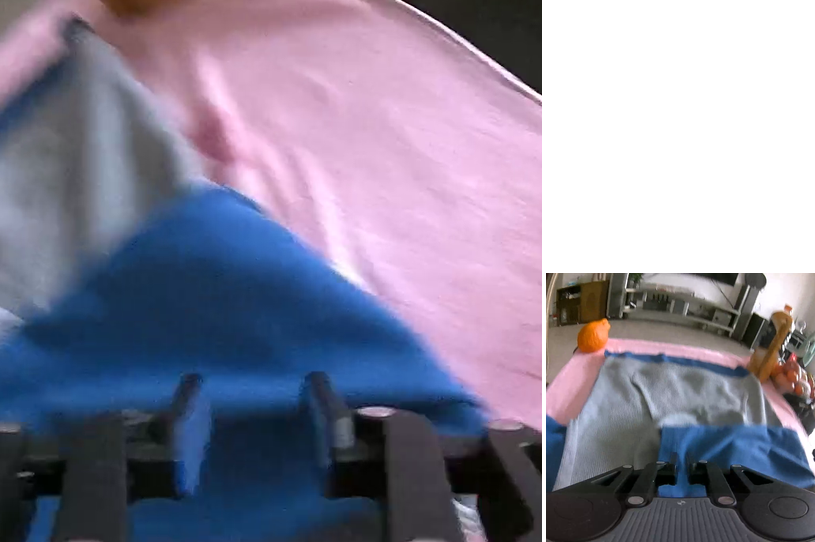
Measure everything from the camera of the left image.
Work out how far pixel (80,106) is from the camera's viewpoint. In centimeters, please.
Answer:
32.5
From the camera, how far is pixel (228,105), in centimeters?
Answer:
30.1
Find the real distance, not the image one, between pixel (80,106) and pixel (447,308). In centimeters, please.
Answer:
24.0
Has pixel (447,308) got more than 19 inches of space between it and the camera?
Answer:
no
